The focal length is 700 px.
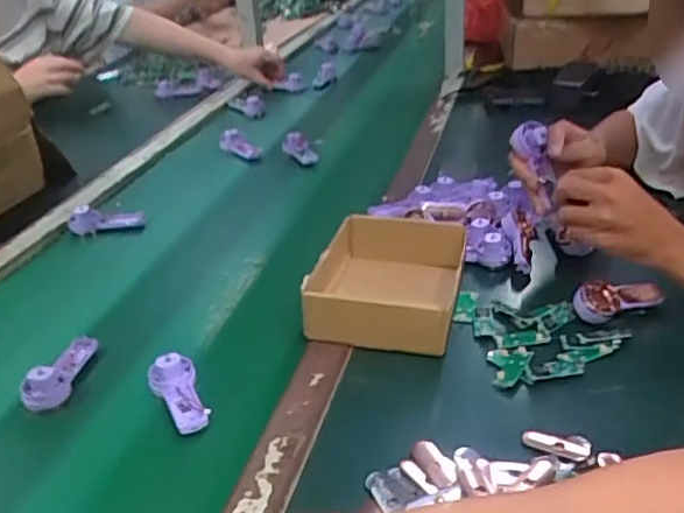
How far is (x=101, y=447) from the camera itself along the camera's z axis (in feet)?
1.848

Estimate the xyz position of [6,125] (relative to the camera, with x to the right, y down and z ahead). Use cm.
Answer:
(-40.9, -16.0, 86.6)

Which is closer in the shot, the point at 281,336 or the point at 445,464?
the point at 445,464

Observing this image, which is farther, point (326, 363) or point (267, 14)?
point (267, 14)

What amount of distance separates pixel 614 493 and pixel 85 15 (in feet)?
3.859

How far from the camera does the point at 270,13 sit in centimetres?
168.6

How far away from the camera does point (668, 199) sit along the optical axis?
0.904m

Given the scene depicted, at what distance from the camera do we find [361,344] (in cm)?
63.9

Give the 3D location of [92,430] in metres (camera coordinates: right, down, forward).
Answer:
(-0.206, 0.144, 0.585)

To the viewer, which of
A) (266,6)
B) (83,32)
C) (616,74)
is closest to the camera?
(83,32)

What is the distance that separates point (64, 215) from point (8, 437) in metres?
0.380

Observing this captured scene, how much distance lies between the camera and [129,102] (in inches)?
52.14

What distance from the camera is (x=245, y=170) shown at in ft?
3.353

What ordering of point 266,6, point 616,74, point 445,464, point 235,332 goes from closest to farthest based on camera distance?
point 445,464 → point 235,332 → point 616,74 → point 266,6

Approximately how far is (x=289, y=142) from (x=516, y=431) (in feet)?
1.983

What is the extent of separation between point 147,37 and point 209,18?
40.9cm

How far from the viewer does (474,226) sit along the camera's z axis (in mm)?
787

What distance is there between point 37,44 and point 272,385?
36.23 inches

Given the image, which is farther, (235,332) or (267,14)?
(267,14)

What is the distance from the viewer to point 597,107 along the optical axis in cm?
132.4

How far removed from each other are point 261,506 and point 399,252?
34.3 cm

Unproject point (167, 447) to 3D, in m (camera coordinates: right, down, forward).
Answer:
(-0.138, 0.151, 0.557)

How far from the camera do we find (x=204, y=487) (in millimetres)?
552
